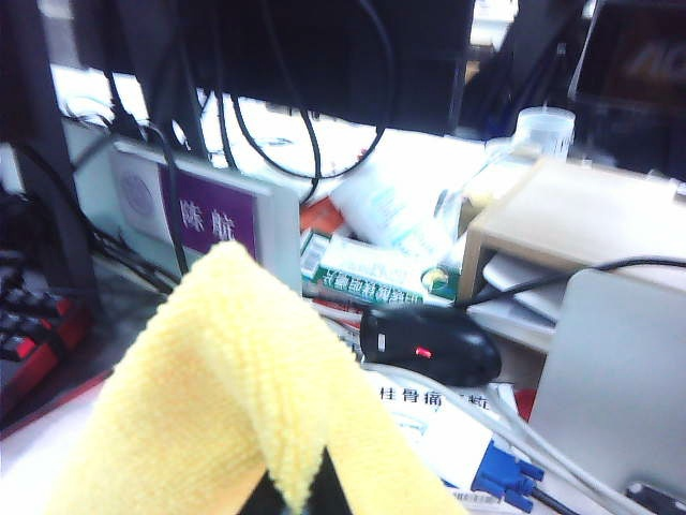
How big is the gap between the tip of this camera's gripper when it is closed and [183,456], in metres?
0.028

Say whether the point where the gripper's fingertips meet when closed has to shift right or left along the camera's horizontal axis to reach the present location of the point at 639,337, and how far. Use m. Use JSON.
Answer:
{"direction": "right", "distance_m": 0.173}

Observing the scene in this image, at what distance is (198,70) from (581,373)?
1.315 ft

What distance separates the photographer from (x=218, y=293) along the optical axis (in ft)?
0.325

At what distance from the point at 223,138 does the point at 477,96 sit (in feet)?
4.142

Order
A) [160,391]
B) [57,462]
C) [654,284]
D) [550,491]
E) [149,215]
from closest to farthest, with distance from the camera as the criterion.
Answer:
[160,391], [654,284], [550,491], [57,462], [149,215]

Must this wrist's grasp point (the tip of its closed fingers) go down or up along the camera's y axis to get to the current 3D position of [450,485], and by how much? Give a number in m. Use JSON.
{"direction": "down", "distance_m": 0.108}

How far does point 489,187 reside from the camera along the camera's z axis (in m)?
0.594

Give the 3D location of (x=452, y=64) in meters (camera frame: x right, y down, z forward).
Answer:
(0.081, -0.149, 0.383)

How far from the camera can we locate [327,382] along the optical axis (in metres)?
0.101

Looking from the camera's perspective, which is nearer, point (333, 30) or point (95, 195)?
point (333, 30)

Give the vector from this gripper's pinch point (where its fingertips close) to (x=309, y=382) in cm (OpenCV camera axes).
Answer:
(0.1, -1.2, 0.2)

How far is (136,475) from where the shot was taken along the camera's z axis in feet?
0.342

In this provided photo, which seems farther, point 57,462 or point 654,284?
point 57,462

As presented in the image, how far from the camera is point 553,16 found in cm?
134.8

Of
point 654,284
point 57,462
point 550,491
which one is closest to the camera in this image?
point 654,284

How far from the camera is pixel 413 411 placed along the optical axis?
0.362 metres

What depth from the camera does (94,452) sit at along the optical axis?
0.340ft

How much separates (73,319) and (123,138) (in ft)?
0.550

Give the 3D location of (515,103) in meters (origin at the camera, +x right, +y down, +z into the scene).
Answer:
(0.498, -0.457, 1.469)

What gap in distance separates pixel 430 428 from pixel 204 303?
0.275 metres

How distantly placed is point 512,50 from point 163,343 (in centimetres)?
156.0

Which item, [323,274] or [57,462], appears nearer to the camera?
[57,462]

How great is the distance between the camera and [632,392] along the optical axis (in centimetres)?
29.3

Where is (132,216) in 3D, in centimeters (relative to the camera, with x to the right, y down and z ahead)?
(-21.3, -3.9, 48.1)

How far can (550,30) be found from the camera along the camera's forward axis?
135.9 centimetres

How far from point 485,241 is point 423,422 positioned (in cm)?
14.5
